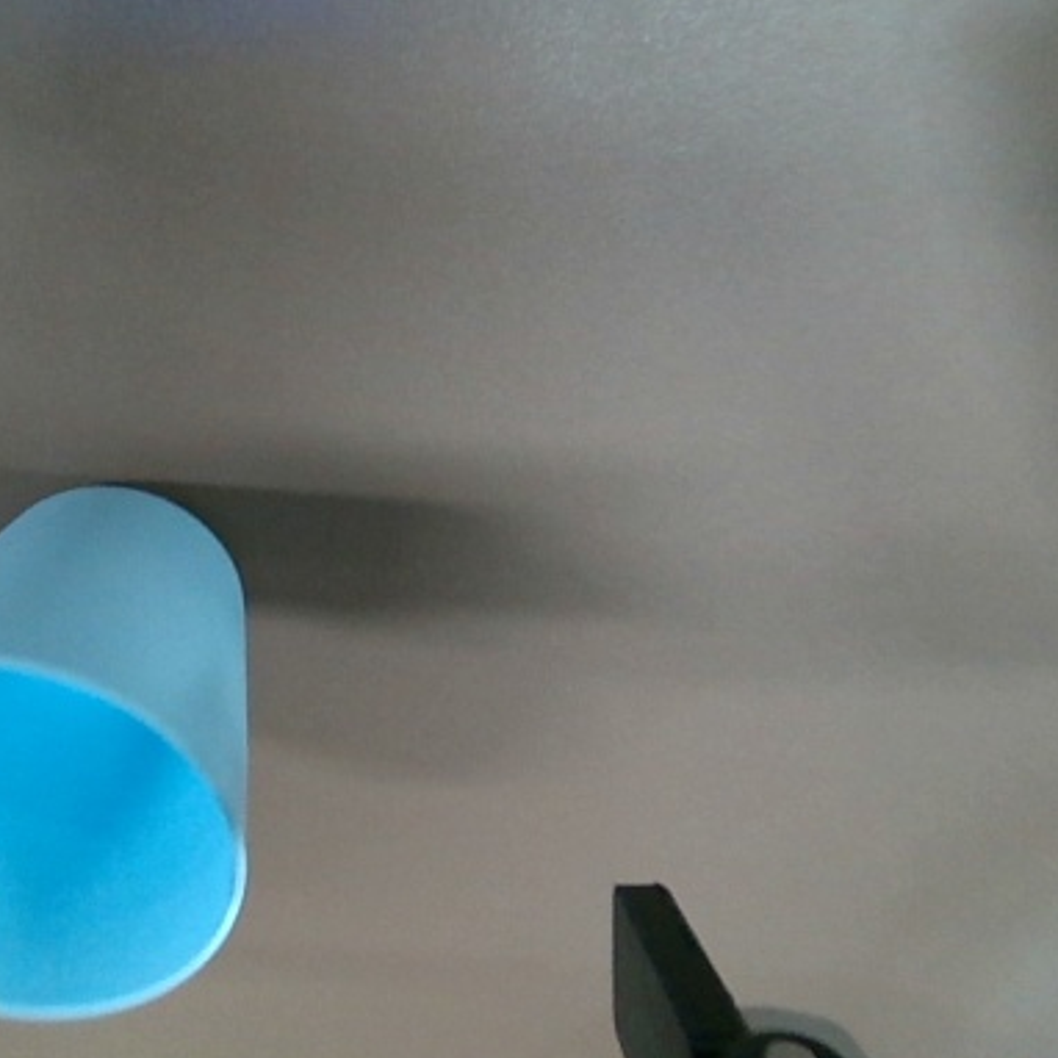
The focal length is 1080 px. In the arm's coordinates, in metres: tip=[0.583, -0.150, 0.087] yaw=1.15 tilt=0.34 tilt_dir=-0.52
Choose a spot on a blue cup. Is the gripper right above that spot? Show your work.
Blue cup: at (18, 796)
Spot straight below the gripper: (332, 603)
Error right in the picture ≈ -0.064 m
Error up in the picture ≈ -0.023 m
Picture right, in the arm's axes = (cos(yaw), sin(yaw)) = (cos(1.15), sin(1.15)) = (0.408, 0.913)
Picture up, in the arm's axes = (-sin(yaw), cos(yaw)) = (-0.913, 0.408)
Move = error right × picture right + error up × picture up = -0.064 × (0.408, 0.913) + (-0.023) × (-0.913, 0.408) = (-0.005, -0.068) m
New position = tip + move = (0.583, -0.150) + (-0.005, -0.068) = (0.578, -0.218) m
Distance to move = √((-0.005)² + (-0.068)²) = 0.068 m
Lined up (within 0.02 m)? 0.068 ≥ 0.02, so no
